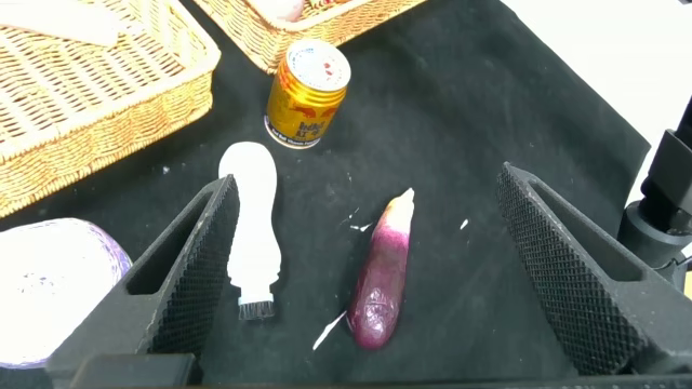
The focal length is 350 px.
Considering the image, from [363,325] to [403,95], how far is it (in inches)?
11.70

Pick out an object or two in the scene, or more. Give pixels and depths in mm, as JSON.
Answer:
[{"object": "purple eggplant", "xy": [385, 269], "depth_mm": 293}, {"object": "white brush", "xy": [251, 233], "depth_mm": 279}]

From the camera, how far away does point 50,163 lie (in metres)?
0.241

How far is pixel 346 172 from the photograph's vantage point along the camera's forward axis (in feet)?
1.201

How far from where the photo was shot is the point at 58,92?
11.55 inches

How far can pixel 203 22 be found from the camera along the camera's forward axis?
0.390 meters

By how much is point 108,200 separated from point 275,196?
0.436 ft

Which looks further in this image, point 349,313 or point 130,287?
point 349,313

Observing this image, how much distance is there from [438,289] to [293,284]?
0.483 feet

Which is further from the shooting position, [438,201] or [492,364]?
[438,201]

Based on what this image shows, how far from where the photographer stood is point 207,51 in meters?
0.296

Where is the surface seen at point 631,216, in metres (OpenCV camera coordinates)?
(0.424, 0.034, 0.502)

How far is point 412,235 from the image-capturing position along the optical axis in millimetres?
362

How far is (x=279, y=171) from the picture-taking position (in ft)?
1.107

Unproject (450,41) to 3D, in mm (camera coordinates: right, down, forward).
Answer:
(174, -237, 545)

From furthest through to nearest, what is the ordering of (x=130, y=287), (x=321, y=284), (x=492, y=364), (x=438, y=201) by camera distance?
(x=438, y=201) > (x=492, y=364) > (x=321, y=284) > (x=130, y=287)

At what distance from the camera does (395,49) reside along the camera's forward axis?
0.485 m

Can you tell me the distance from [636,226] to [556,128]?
0.594 ft
